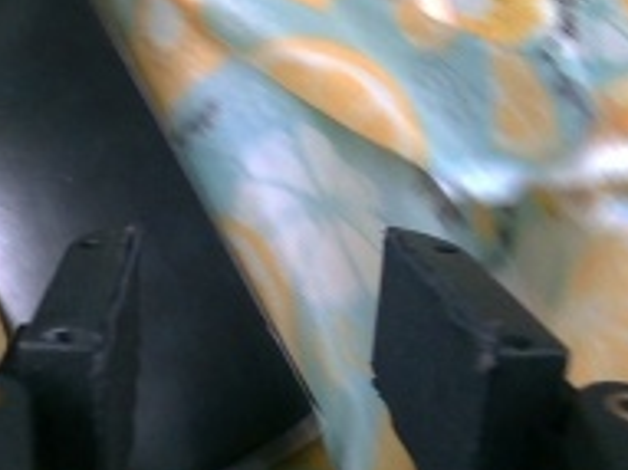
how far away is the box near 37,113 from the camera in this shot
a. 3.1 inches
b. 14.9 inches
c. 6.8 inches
c

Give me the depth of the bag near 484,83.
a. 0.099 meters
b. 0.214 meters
b

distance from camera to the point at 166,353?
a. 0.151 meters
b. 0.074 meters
a

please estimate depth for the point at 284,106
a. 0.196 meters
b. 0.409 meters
a

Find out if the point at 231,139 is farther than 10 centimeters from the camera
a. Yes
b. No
a

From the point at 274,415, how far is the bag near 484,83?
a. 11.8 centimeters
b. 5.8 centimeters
a

